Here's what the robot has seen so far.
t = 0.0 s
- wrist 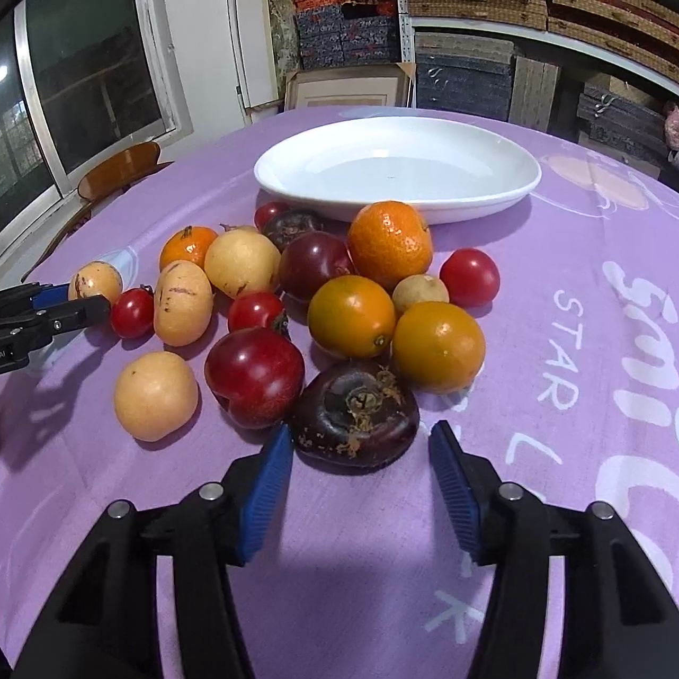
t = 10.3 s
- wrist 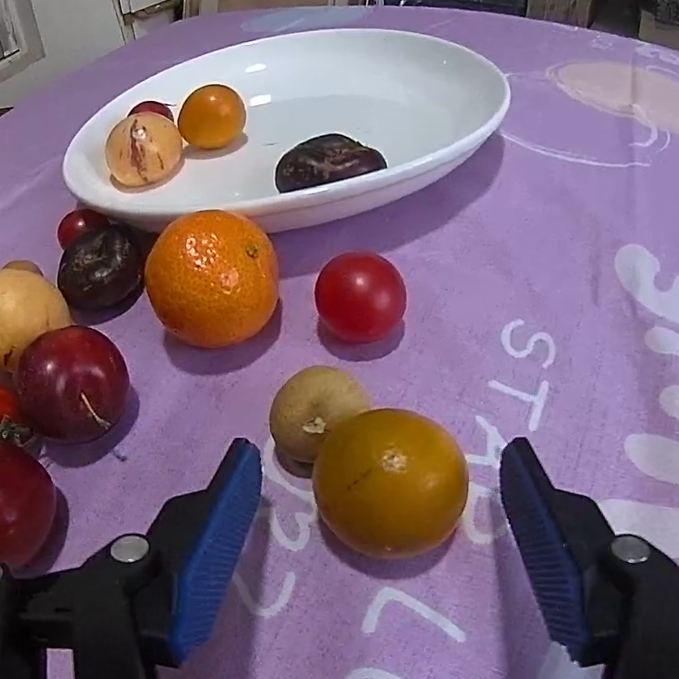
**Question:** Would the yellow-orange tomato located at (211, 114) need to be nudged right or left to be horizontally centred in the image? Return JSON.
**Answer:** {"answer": "right"}

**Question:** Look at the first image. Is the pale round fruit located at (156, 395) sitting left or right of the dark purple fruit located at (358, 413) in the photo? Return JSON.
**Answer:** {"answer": "left"}

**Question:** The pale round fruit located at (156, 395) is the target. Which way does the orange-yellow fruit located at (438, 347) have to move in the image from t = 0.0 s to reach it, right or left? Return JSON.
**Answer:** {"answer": "left"}

